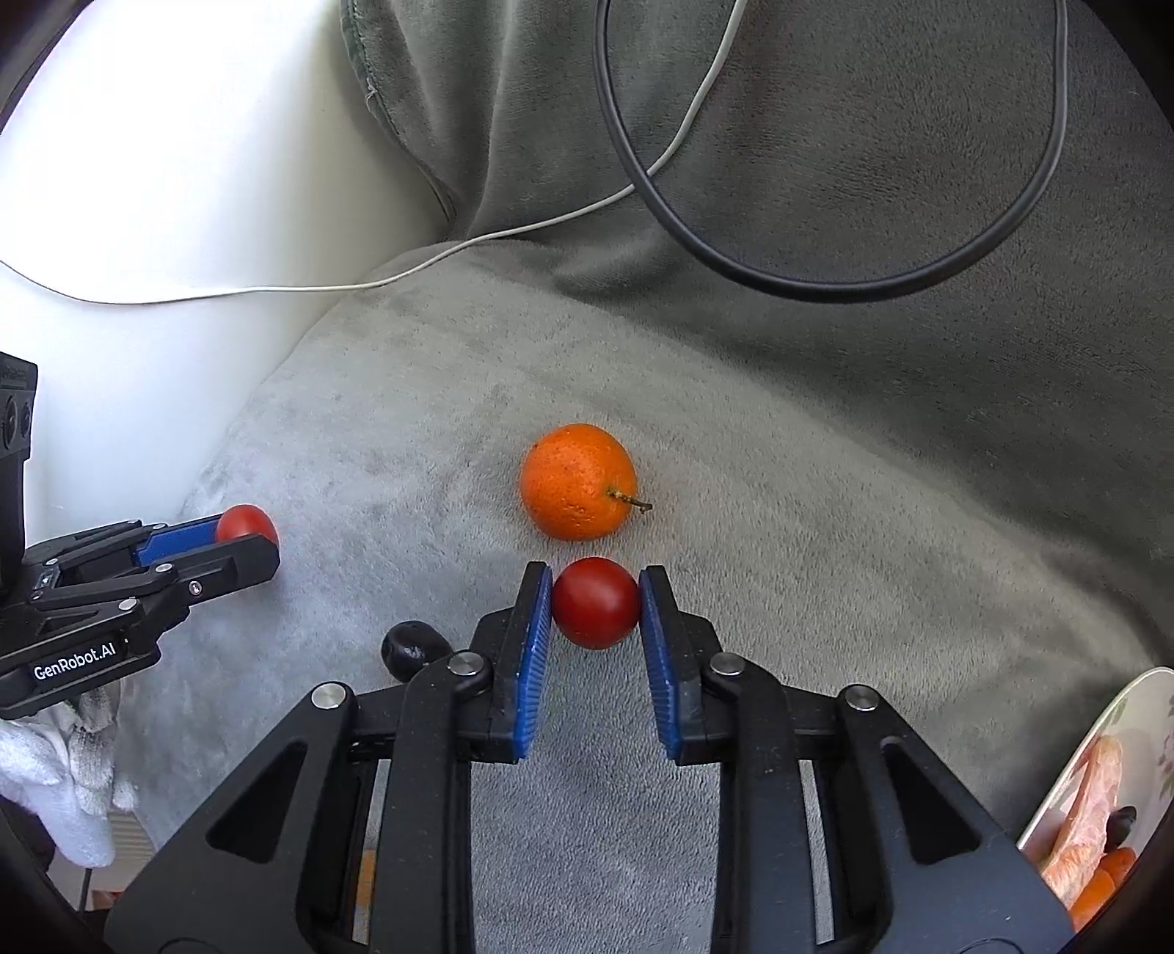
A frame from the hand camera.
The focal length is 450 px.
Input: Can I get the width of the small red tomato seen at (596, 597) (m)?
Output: 0.023 metres
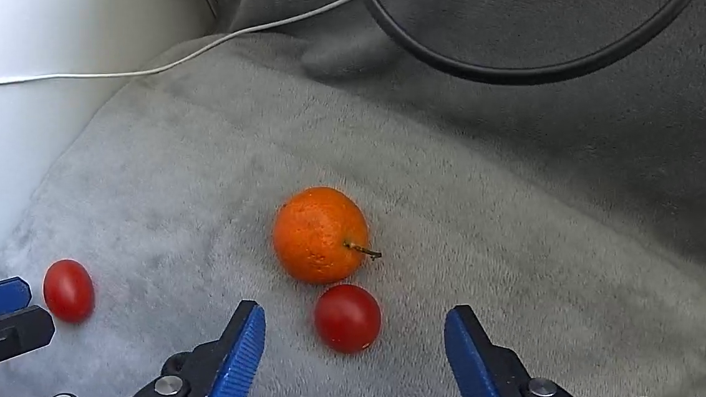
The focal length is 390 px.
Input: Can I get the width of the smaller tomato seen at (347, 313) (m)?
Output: 0.023 metres
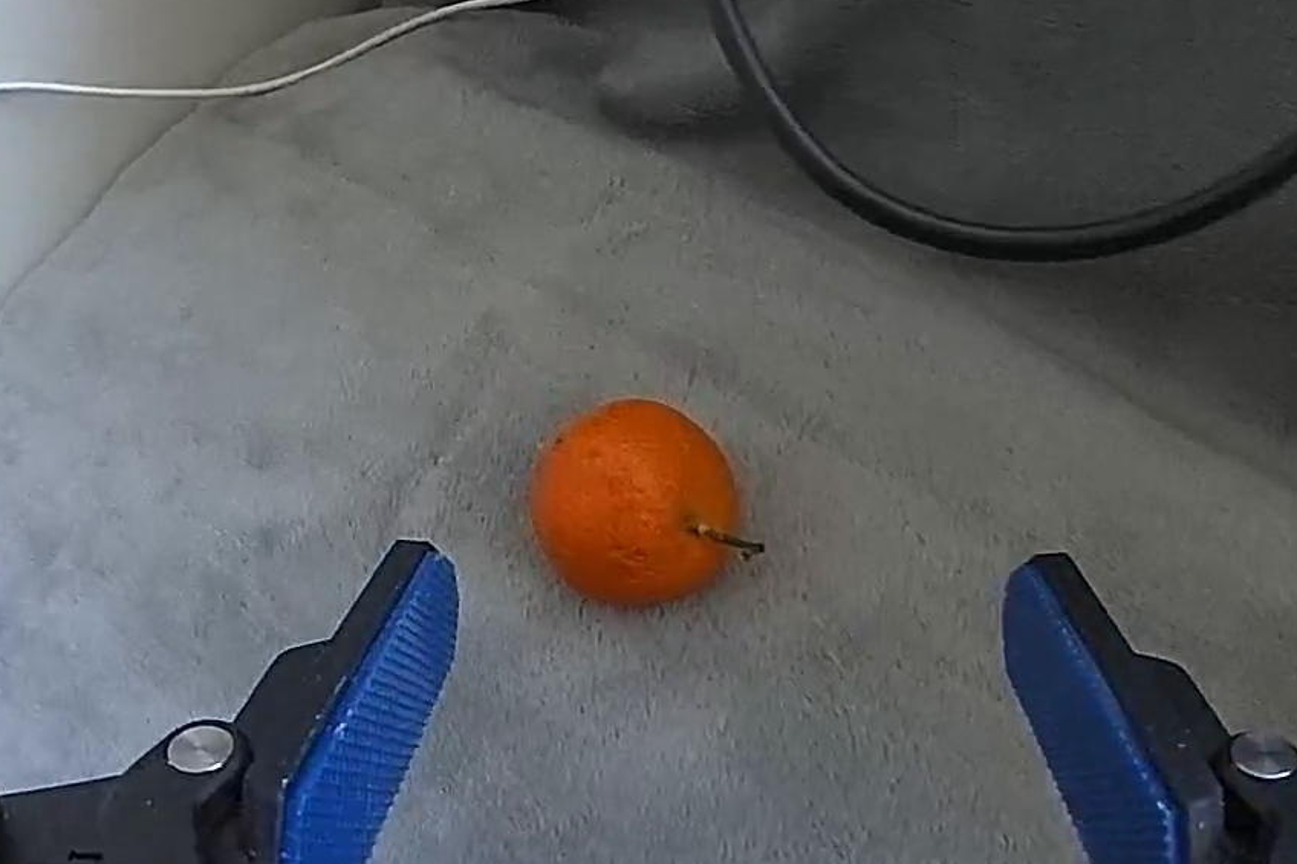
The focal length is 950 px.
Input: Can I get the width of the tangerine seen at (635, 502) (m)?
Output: 0.035 metres
